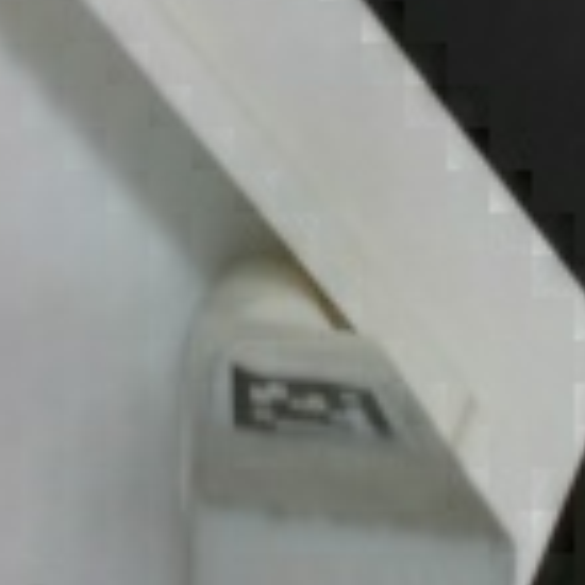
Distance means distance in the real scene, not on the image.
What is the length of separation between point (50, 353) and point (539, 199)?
0.102 meters

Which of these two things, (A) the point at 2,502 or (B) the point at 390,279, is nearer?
(B) the point at 390,279

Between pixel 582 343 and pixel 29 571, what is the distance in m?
0.109

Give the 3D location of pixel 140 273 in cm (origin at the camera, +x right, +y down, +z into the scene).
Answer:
(-3.0, -0.2, 16.6)

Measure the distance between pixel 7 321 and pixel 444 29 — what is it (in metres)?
0.093

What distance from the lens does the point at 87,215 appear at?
0.535 feet

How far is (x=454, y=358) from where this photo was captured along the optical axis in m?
0.149

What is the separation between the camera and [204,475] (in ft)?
0.276

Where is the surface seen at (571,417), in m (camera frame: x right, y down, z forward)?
(0.050, 0.013, 0.153)

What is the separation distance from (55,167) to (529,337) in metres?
0.090

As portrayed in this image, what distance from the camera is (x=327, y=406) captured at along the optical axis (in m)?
0.110

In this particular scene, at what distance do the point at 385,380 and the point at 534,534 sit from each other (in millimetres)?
45

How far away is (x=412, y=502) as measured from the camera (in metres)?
0.089

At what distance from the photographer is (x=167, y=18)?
0.136 metres

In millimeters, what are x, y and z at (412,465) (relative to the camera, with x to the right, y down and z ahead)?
(14, 11, 98)

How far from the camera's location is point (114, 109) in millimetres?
161

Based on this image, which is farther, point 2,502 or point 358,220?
point 2,502

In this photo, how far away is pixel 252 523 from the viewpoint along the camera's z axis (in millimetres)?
79

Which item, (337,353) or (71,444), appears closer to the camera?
(337,353)

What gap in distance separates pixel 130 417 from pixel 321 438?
77mm

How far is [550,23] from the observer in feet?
0.572
